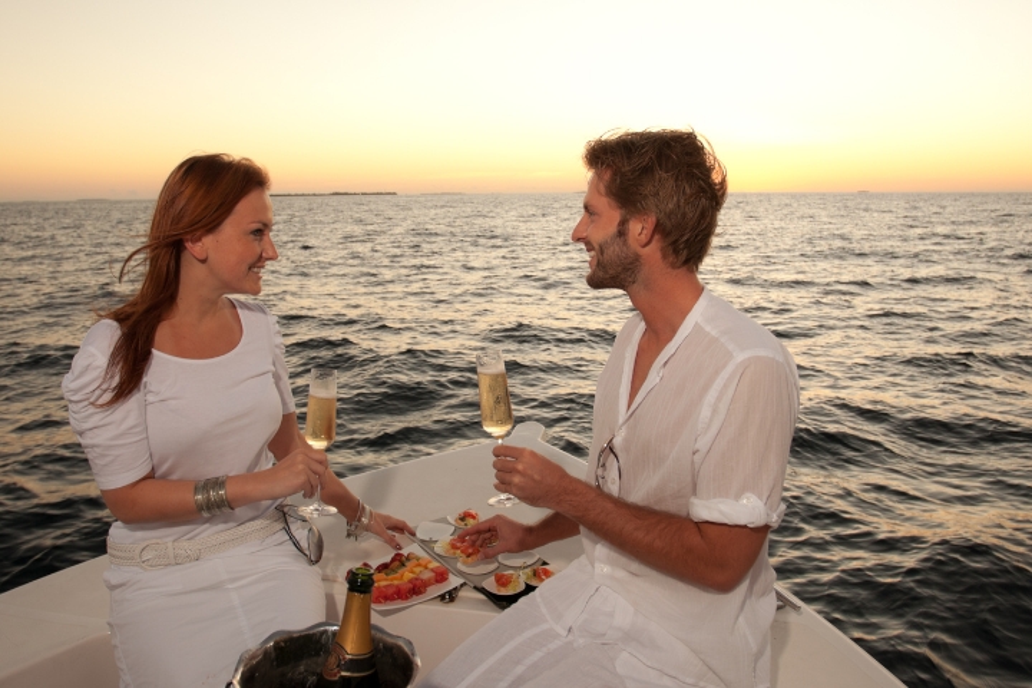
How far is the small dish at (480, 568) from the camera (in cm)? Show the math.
Edge pixels: (456, 567), (499, 565)
Actual span ≈ 17.4 cm
Span in pixels = √((499 - 456)² + (567 - 565)²) = 43 px
Focal length ≈ 770 px
Distance = focal length × actual span / span in pixels = 770 × 17.4 / 43 = 311.6 cm
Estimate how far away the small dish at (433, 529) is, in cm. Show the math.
Edge pixels: (415, 530), (455, 530)
Actual span ≈ 17.8 cm
Span in pixels = 455 - 415 = 40 px
Distance = focal length × actual span / span in pixels = 770 × 17.8 / 40 = 342.6 cm
